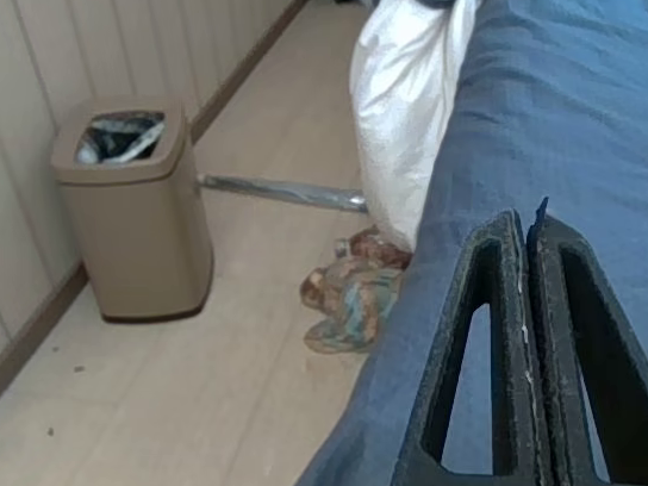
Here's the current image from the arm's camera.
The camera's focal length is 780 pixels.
In the comparison between the surface at (118, 313) and the surface at (248, 459), the closer to the camera is the surface at (248, 459).
As for the surface at (132, 410) and the surface at (81, 287), the farther away is the surface at (81, 287).
The range from the camera to the surface at (147, 480) is 1.19 metres.
